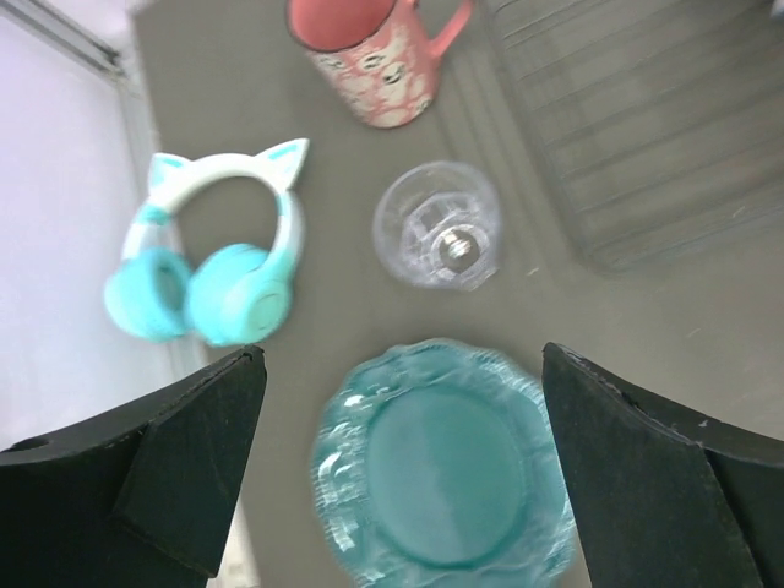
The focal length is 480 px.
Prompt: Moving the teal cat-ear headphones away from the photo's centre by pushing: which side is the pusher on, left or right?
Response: Right

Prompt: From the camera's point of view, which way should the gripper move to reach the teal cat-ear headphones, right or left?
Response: Left

